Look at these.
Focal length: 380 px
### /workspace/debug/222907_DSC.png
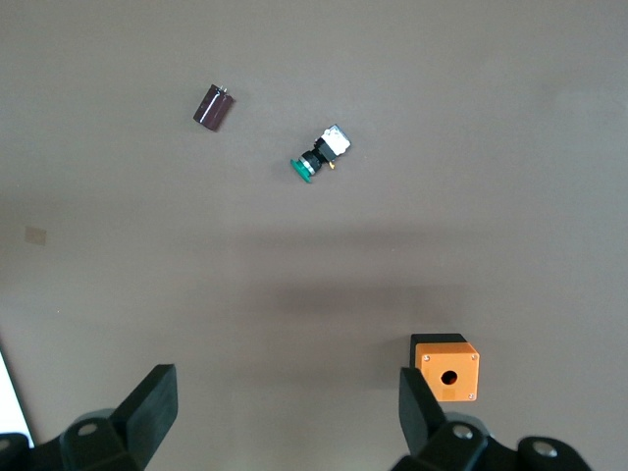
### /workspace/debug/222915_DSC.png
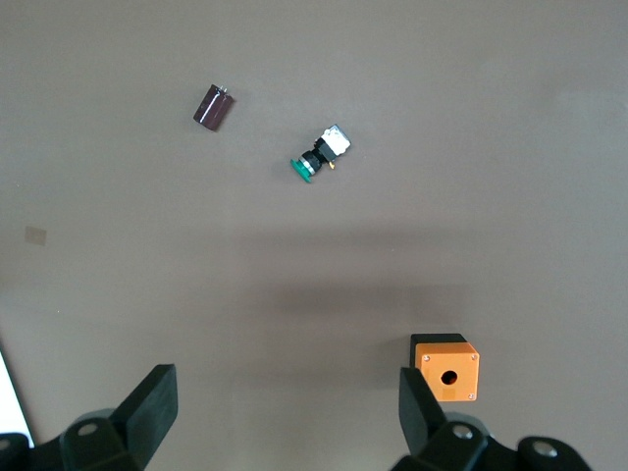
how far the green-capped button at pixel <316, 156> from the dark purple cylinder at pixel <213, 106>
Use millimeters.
The dark purple cylinder at pixel <213, 106> lies at a distance from the green-capped button at pixel <316, 156> of about 145 millimetres.
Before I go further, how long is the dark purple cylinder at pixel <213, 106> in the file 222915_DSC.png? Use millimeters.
From one end to the other, the dark purple cylinder at pixel <213, 106> in the file 222915_DSC.png is roughly 52 millimetres.
